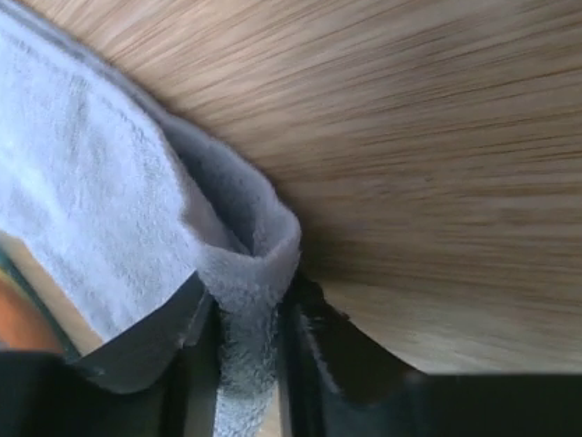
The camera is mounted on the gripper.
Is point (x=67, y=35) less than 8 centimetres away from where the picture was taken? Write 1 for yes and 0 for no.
0
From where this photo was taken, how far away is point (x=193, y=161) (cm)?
About 14.5 centimetres
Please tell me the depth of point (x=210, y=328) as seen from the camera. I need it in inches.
About 4.0 inches
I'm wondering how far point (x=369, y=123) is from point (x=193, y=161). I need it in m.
About 0.060 metres
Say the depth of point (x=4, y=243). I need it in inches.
About 19.5 inches
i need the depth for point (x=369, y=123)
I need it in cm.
About 10.0 centimetres
